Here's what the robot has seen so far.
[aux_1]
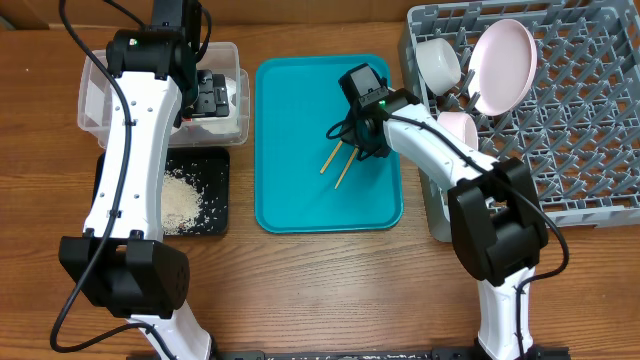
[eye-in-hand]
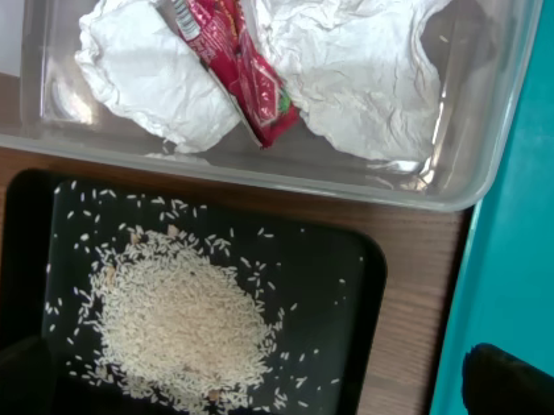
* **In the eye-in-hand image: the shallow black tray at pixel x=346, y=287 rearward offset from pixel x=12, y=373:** 9 inches
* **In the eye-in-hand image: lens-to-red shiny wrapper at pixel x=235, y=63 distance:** 10 inches
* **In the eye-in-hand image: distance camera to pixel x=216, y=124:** 11 inches
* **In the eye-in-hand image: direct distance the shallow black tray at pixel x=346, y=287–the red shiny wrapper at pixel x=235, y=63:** 7 inches
